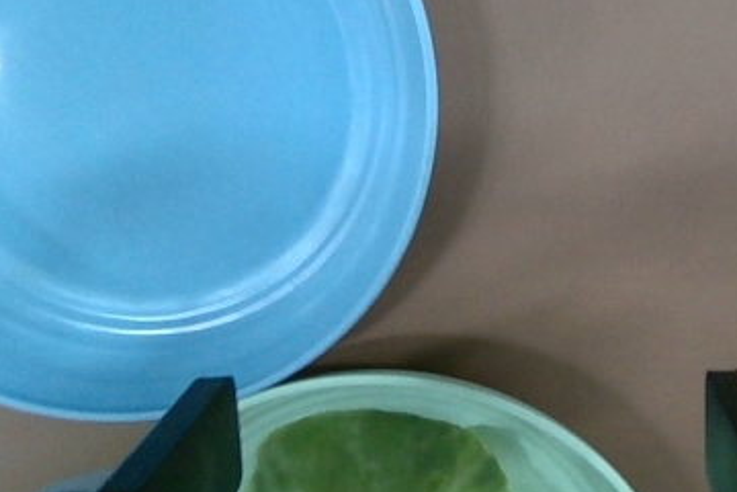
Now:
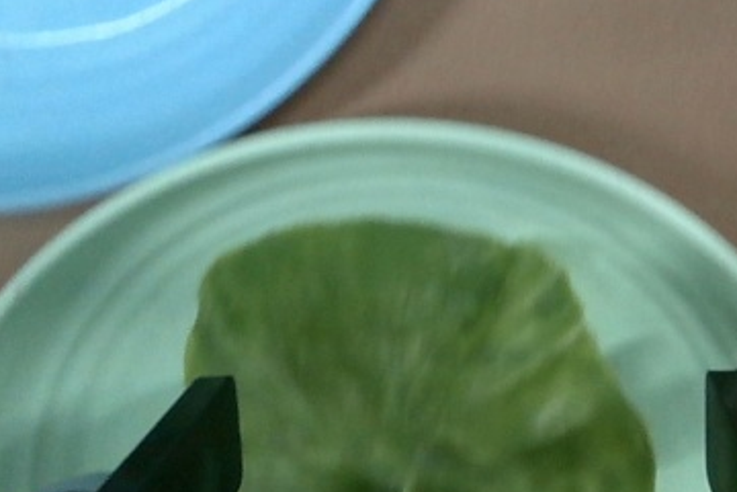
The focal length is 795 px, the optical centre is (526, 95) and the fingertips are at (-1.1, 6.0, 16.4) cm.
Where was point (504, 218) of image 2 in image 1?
[459, 412]
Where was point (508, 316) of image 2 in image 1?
[458, 481]
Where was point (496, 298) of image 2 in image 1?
[451, 468]
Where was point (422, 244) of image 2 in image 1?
[403, 429]
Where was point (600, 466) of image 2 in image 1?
out of view
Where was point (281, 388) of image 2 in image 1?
out of view
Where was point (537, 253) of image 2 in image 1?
[479, 437]
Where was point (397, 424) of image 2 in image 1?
out of view
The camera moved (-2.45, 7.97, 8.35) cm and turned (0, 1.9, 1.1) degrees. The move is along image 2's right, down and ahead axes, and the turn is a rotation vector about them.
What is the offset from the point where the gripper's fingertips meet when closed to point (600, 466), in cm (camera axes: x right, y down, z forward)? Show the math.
Same point in image 1: out of view, so can't triangulate
Depth ≈ 16.4 cm
Right of the camera = (x - centre x) * depth / focal length = (600 - 526) * 16.4 / 795 = 1.5 cm
Down from the camera = (y - centre y) * depth / focal length = (466 - 95) * 16.4 / 795 = 7.7 cm
From the fingertips = (right, down, depth) - fingertips = (1.5, 7.7, 16.4) - (-1.1, 6.0, 16.4) = (2.6, 1.7, 0.0) cm
Is that point where the fingertips would close? maybe
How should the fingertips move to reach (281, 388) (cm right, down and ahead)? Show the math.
Same point in image 1: out of view, so can't triangulate
Depth ≈ 16.9 cm
Right of the camera = (x - centre x) * depth / focal length = (281 - 526) * 16.9 / 795 = -5.2 cm
Down from the camera = (y - centre y) * depth / focal length = (388 - 95) * 16.9 / 795 = 6.2 cm
From the fingertips = (right, down, depth) - fingertips = (-5.2, 6.2, 16.9) - (-1.1, 6.0, 16.4) = (-4.1, 0.2, 0.5) cm
Is that point where the fingertips would close? maybe
